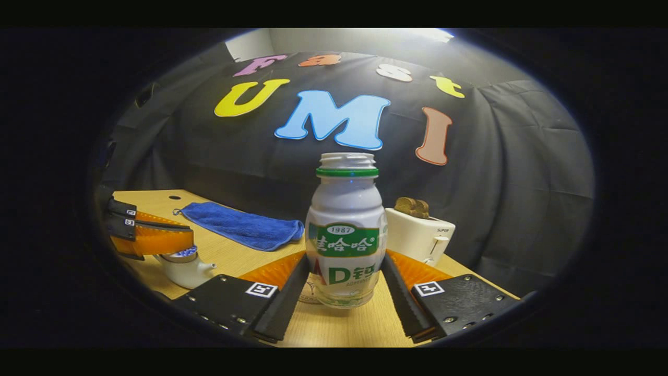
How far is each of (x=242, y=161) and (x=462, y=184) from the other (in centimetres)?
87.0

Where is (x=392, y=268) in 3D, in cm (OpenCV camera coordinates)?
(4.4, 5.9, 10.4)

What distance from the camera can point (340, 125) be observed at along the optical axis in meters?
0.47

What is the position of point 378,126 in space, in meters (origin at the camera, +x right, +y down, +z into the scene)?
(0.150, -0.287, 0.465)

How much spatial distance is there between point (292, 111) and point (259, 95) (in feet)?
0.72

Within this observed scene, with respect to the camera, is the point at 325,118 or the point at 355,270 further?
the point at 325,118

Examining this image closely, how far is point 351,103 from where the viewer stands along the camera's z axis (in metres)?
0.45

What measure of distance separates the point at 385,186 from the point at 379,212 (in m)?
0.42

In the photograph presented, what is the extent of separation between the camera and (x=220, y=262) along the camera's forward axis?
0.645 feet

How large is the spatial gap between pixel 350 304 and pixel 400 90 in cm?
74.3

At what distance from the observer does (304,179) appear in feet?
1.64

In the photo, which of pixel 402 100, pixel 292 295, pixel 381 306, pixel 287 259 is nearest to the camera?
pixel 292 295

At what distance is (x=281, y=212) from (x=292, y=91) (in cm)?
53.2

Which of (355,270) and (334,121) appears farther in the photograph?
(334,121)

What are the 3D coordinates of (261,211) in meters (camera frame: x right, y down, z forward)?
(-0.258, 0.043, 0.518)

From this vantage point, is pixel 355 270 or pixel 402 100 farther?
pixel 402 100

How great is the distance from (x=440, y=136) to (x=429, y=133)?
54 mm

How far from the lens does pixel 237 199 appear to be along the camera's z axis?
0.51 meters

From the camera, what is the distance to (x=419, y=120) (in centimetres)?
45.2

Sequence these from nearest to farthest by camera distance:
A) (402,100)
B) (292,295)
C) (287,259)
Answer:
(292,295) → (287,259) → (402,100)

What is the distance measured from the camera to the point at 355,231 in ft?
0.32

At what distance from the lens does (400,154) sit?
1.574 ft

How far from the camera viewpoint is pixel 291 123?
468mm
